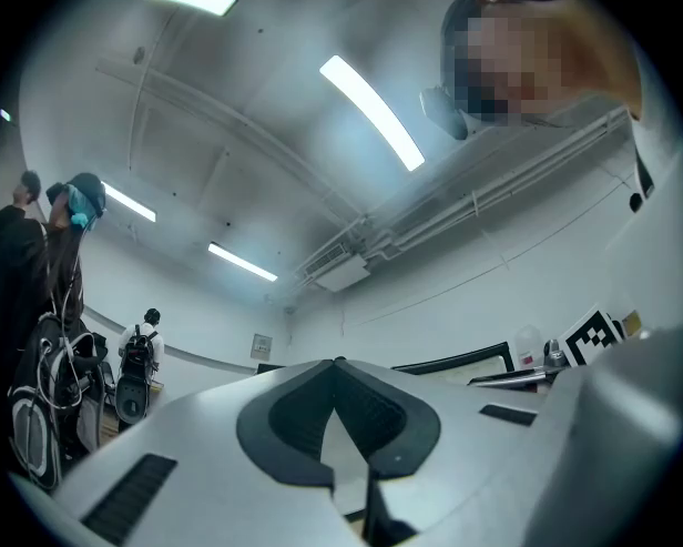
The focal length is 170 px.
Distance from the point at [489, 236] to the point at [207, 372] in m? Roughly 5.42 m in a straight line.
I want the one farther from the camera, the point at [309, 241] or the point at [445, 306]. The point at [309, 241] is the more distant one.
What's the z-distance of the point at [202, 331] from the camera in m? Estimated at 2.73 m.
Compare the depth of the point at [489, 236] and the point at [347, 315]. Which is farther? Farther: the point at [347, 315]
